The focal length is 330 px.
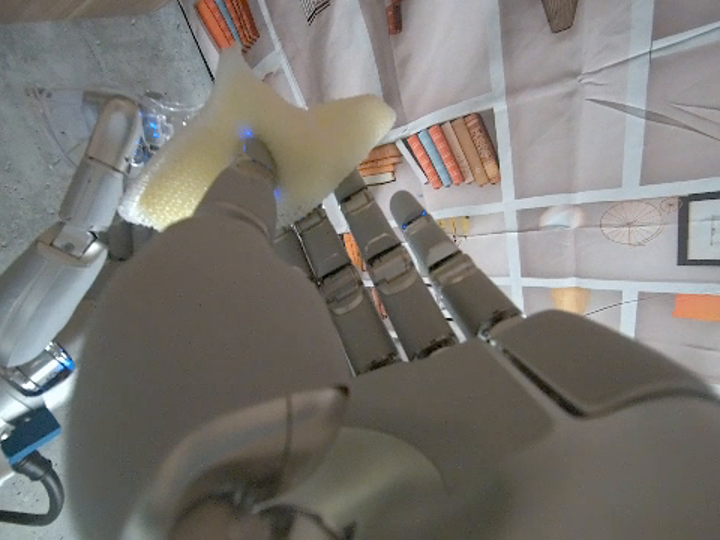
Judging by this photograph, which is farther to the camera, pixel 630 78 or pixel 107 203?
pixel 630 78

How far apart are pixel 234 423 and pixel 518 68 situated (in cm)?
55.2

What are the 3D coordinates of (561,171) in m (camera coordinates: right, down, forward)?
(0.287, -0.129, 0.505)

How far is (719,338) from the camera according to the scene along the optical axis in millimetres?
511

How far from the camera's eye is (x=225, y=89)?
116mm

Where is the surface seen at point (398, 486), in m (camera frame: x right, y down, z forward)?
(0.005, 0.030, 0.049)

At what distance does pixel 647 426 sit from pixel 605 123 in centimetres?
52.2

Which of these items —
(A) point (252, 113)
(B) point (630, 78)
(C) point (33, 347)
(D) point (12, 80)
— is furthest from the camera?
(D) point (12, 80)

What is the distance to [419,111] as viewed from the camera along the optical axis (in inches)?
21.95

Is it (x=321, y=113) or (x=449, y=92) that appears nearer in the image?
(x=321, y=113)

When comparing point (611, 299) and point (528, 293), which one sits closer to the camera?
point (611, 299)

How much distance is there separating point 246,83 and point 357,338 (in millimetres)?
91

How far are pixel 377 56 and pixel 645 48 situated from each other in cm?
33.8

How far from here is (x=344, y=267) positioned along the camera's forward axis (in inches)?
5.15

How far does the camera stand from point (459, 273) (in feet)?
0.398

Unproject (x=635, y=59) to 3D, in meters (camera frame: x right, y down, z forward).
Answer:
(0.313, -0.222, 0.412)

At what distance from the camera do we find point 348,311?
12.0 cm

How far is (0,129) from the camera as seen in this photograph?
505 mm

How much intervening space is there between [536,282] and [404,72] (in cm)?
39.6

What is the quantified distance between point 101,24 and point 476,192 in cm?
75.0

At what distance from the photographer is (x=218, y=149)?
121 millimetres

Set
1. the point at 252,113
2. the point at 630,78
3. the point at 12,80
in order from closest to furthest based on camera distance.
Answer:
the point at 252,113 < the point at 630,78 < the point at 12,80

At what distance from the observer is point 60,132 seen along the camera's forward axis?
0.568 meters
